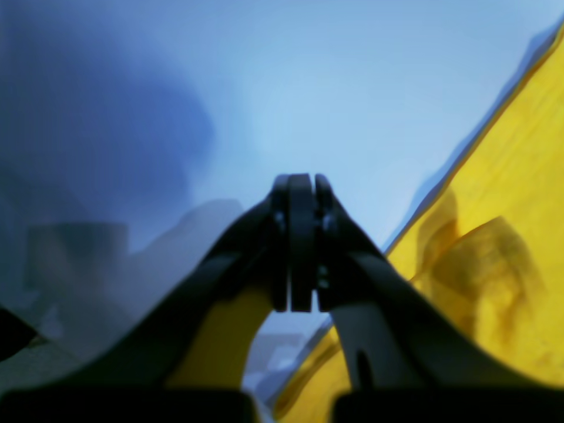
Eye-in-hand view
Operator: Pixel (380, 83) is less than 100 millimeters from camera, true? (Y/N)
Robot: N
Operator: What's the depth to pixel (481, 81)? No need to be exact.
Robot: 178 millimeters
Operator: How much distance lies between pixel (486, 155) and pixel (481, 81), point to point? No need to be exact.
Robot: 43 millimeters
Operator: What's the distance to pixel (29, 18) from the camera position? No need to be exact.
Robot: 180 millimeters
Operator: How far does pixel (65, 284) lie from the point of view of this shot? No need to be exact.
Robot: 172 millimeters
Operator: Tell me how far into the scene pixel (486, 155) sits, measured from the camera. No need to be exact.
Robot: 176 millimeters
